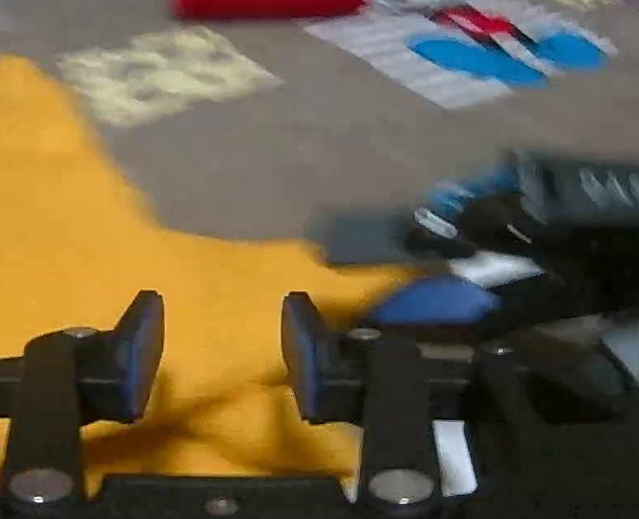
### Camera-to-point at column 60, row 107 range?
342 millimetres

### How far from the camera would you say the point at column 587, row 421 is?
80 millimetres

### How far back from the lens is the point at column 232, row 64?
480 millimetres

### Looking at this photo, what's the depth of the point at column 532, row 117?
447 millimetres

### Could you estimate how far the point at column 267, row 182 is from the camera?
361 millimetres

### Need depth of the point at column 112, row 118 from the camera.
404 millimetres

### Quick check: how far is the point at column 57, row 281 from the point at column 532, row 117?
366 millimetres

